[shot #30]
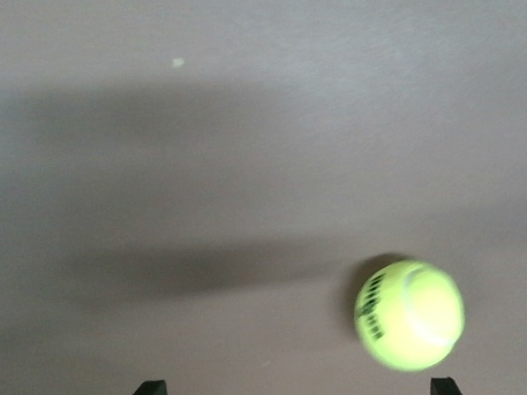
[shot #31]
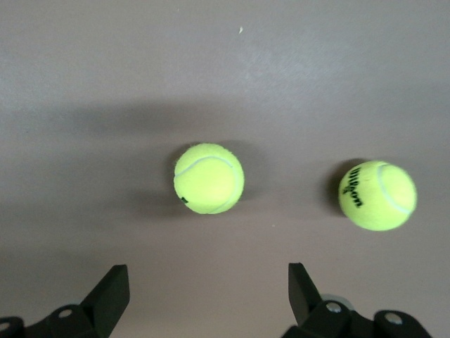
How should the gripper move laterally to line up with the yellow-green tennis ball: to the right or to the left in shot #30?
right
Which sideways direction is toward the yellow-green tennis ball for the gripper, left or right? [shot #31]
right
